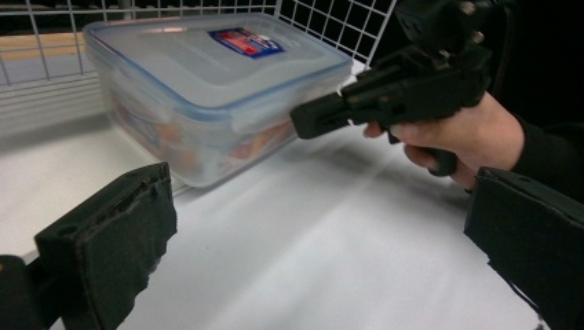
Can you tell how far pixel (389,198) is from the camera? Roughly 27.5 cm.
Estimate the camera's range to the box at pixel (208,83). 19.3 cm, roughly.
Looking at this photo, is pixel (241,183) farther from the camera than pixel (281,316)? Return a boolean. true
camera to pixel (309,176) longer than camera to pixel (233,301)? Return a boolean. true
From where this photo was taken, how far away is pixel (379,68)? Approximately 23.4 cm.
i need the depth for pixel (266,132) Looks like 22.2 cm.
So how far is pixel (389,198) from pixel (281,316)? It comes to 15.3 cm.
